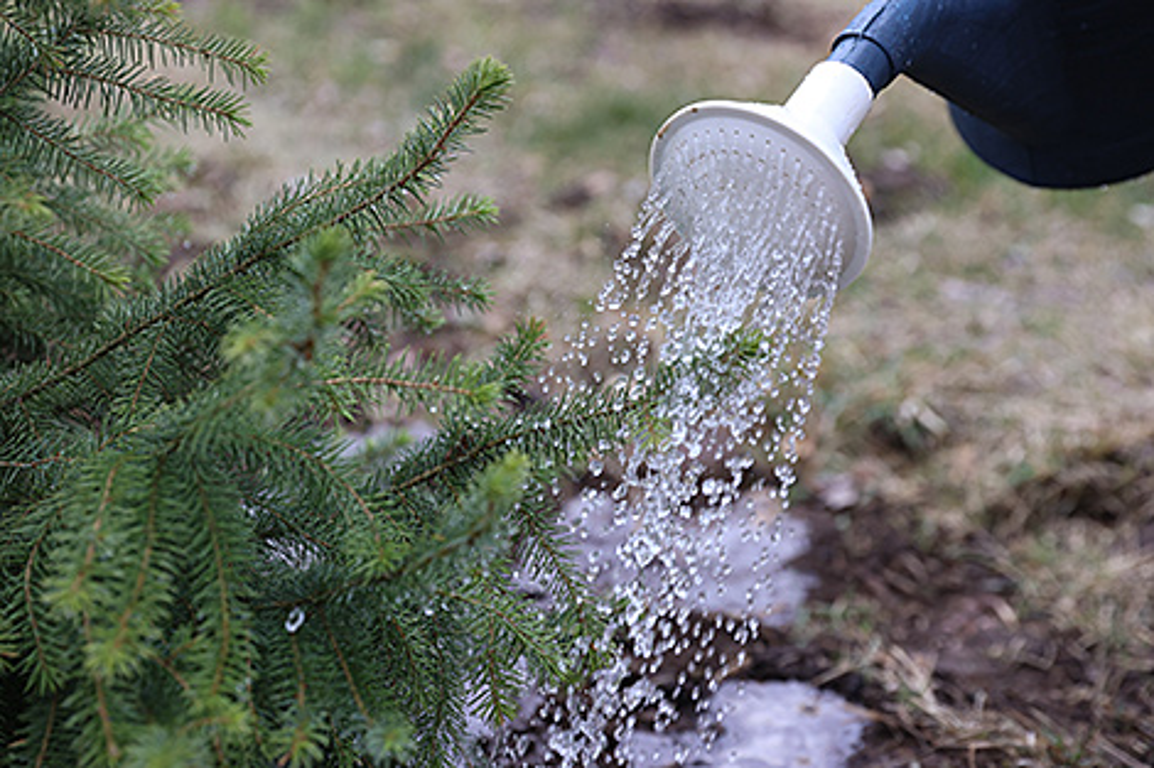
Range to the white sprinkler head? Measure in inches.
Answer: roughly 25.6 in
